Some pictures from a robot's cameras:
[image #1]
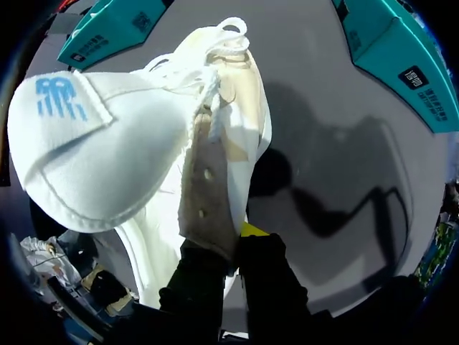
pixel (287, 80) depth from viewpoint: 16.8 cm.
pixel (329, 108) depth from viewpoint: 16.1 cm.
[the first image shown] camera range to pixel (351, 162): 15.9 cm.
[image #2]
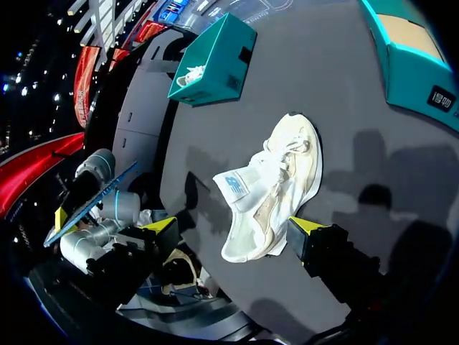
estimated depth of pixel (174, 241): 9.8 cm.
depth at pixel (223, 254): 23.1 cm.
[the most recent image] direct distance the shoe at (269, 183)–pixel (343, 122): 17.8 cm.
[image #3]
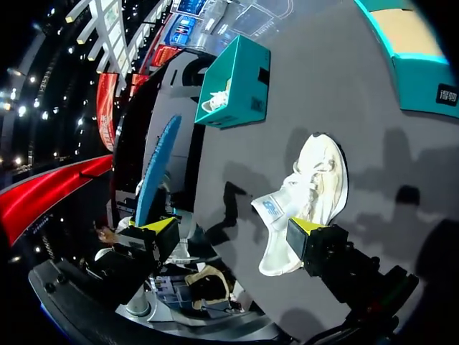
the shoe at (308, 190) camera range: 21.7 cm.
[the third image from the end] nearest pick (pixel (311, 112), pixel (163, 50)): Pixel (311, 112).
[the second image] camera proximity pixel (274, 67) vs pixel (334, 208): Pixel (334, 208).
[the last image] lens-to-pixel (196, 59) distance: 242.1 cm.
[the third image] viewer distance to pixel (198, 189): 100.6 cm.
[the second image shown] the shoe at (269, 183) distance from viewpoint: 21.0 cm.
